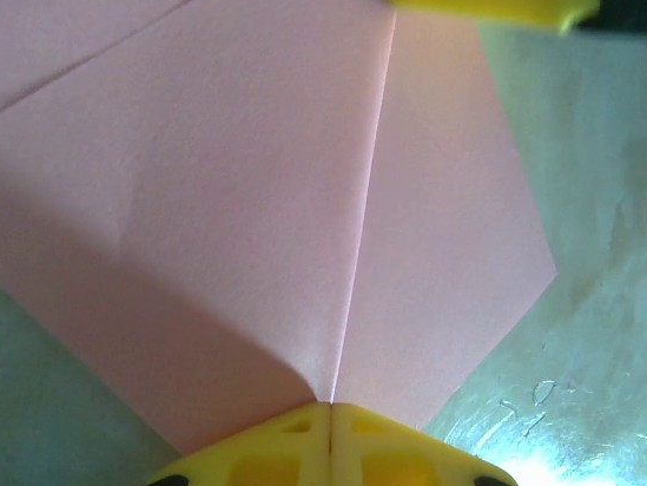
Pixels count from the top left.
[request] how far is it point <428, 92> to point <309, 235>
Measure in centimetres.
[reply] 3.9
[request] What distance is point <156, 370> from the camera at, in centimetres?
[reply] 7.5
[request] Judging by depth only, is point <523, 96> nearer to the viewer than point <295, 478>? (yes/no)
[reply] No
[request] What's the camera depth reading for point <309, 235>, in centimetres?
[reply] 8.6
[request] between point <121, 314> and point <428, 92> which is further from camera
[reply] point <428, 92>
